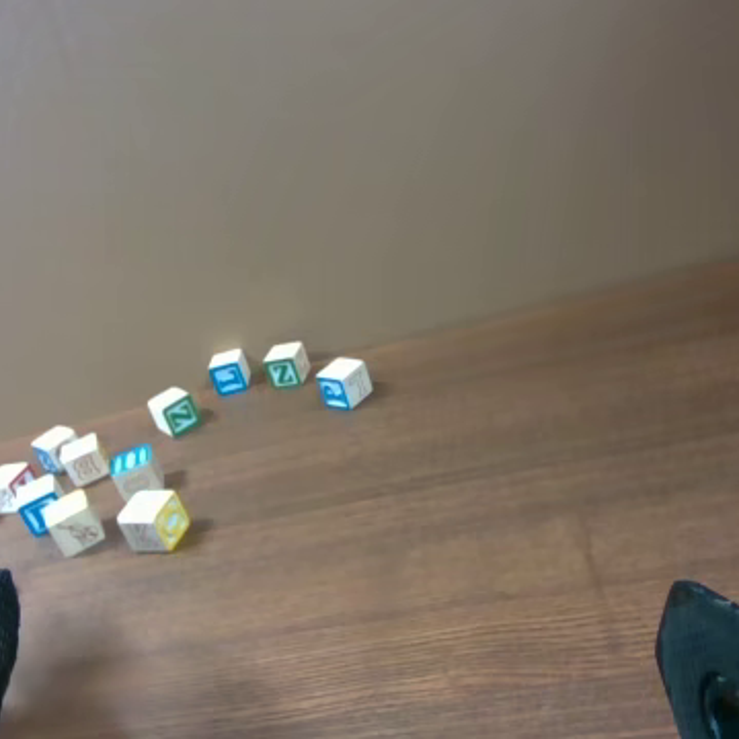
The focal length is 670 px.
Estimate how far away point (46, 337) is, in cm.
65.0
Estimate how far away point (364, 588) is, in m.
0.36
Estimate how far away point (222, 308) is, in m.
0.63
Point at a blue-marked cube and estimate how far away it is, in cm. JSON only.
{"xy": [228, 368], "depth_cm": 62.1}
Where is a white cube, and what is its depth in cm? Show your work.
Pixel: (341, 378)
Endpoints: (336, 359), (352, 408)
Apparent span = sqrt((352 - 336)**2 + (408 - 359)**2) = 52 px
Actual span ~ 4.2 cm
Distance = focal length * actual span / apparent span = 670 * 4.2 / 52 = 54.1 cm
